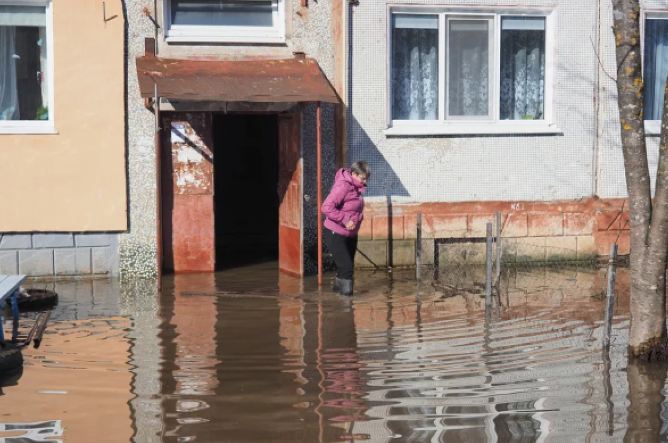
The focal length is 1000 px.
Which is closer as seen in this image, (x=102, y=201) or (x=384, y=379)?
(x=384, y=379)

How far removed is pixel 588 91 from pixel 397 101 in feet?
8.62

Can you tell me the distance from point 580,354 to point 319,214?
4.89 metres

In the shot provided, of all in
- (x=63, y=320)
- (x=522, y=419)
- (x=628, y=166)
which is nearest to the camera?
(x=522, y=419)

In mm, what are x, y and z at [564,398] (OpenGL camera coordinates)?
(1566, -1203, -6759)

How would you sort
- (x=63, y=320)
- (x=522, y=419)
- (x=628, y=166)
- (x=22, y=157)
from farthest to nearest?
(x=22, y=157)
(x=63, y=320)
(x=628, y=166)
(x=522, y=419)

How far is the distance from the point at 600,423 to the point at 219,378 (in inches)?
109

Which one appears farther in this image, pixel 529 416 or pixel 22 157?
pixel 22 157

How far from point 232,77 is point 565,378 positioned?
20.5ft

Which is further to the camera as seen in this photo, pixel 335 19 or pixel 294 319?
pixel 335 19

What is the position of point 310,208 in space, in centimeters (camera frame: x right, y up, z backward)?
(-31, 17, -1301)

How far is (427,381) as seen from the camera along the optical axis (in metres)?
7.22

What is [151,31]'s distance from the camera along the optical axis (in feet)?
41.0

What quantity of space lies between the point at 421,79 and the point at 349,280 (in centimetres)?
359

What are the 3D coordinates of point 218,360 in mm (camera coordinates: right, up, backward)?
(-928, -1113, -7976)

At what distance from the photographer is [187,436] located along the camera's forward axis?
5952 mm

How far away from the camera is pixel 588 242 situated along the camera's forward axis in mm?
13757

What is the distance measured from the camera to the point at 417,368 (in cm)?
763

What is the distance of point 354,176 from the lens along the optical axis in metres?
11.1

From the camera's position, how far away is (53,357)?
8010 mm

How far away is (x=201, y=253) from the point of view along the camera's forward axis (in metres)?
12.9

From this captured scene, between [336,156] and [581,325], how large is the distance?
184 inches

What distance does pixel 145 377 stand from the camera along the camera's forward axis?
7.38 metres
